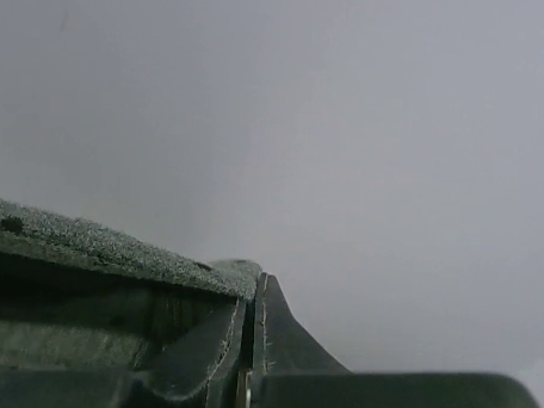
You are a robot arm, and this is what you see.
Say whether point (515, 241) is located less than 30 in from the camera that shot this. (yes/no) Yes.
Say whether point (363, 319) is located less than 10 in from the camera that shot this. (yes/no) No.
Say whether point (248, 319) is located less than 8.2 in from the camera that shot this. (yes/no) Yes.
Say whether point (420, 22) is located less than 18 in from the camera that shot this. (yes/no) Yes.
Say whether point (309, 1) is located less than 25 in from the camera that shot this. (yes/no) Yes.
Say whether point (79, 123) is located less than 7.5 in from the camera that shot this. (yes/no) No.
